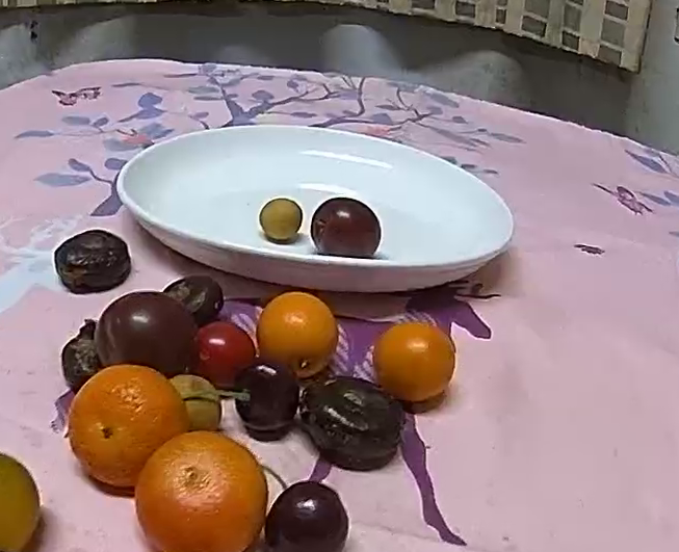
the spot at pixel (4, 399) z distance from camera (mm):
246
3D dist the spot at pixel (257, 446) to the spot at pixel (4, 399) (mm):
114
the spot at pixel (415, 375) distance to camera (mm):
270
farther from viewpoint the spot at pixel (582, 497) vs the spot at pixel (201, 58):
spot at pixel (201, 58)
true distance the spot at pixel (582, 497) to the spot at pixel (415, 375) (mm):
88
